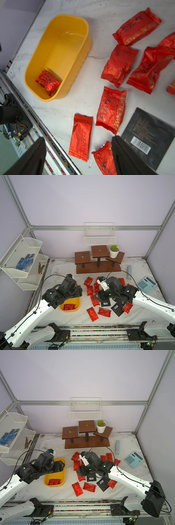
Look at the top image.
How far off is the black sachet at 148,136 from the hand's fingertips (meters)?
0.198
